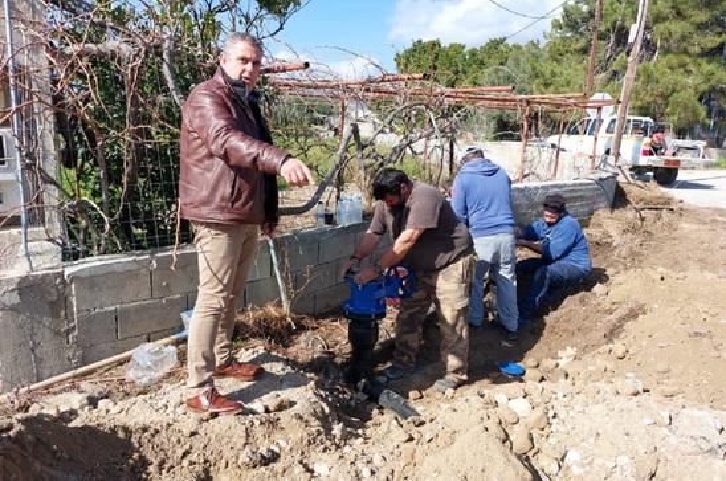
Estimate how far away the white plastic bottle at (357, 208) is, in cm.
507.8
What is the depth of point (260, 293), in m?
4.342
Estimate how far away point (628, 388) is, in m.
3.782
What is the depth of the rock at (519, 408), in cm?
361.9
